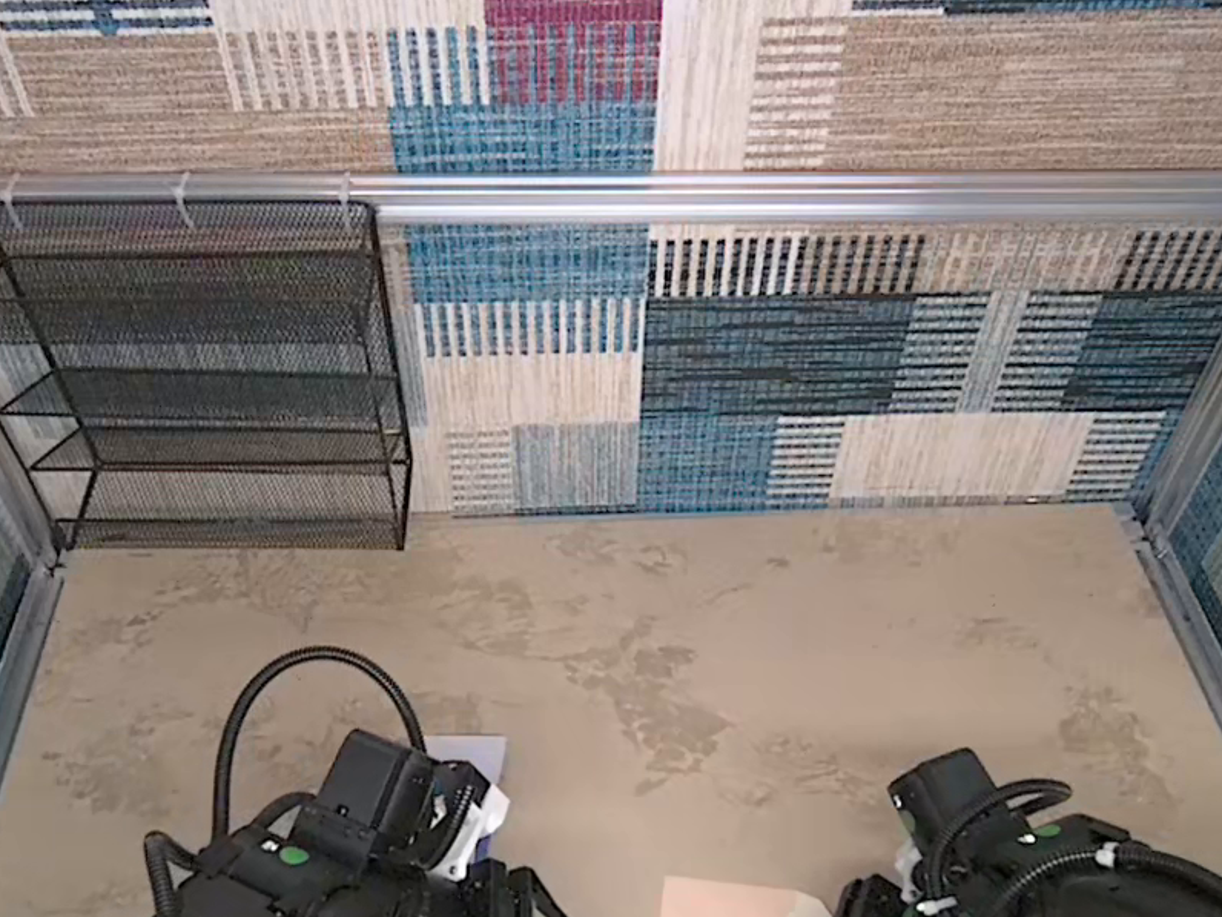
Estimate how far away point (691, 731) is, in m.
1.060
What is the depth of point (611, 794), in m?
1.023
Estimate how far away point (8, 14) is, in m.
0.852
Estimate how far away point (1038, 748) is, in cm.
104.7
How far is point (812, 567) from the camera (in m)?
1.191
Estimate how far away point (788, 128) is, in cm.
93.7
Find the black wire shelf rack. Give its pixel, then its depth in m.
(169, 372), 1.117 m
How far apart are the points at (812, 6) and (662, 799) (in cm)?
63.8
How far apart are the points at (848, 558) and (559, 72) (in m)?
0.548
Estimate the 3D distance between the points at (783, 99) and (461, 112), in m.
0.255
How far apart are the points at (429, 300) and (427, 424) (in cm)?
14.0
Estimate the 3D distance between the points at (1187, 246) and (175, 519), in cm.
101.1
